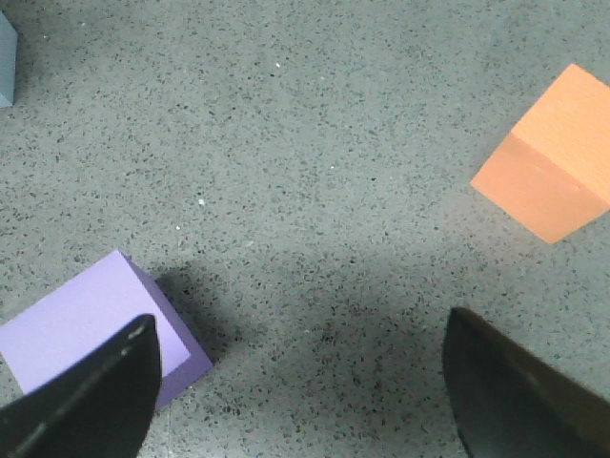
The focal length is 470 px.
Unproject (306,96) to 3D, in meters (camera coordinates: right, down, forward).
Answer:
(0.003, -0.081, 0.315)

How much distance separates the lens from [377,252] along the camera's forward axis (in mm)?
278

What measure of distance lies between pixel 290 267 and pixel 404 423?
0.102 m

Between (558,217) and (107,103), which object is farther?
(107,103)

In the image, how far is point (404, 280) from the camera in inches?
10.73

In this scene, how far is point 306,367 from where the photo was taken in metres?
0.254

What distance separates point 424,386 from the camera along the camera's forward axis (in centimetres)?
25.2

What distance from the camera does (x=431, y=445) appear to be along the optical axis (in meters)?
0.242

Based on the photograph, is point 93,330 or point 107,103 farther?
point 107,103

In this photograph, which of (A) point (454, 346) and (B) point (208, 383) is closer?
(A) point (454, 346)

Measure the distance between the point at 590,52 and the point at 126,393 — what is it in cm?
37.2

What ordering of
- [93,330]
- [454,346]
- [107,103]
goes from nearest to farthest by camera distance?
[454,346] → [93,330] → [107,103]

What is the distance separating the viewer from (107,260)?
20.9cm

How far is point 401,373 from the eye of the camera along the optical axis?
254 millimetres

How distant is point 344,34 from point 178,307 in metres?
0.218

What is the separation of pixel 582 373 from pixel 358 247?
138 millimetres

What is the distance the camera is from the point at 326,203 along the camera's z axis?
28.8 centimetres

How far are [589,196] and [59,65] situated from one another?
0.329 metres

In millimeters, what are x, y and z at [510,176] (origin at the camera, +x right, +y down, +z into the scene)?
(116, -23, 262)

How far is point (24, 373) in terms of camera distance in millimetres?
192

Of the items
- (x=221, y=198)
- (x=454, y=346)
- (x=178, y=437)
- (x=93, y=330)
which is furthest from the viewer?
(x=221, y=198)

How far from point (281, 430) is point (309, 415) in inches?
0.63

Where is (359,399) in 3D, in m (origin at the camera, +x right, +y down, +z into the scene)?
(0.031, 0.096, 0.249)
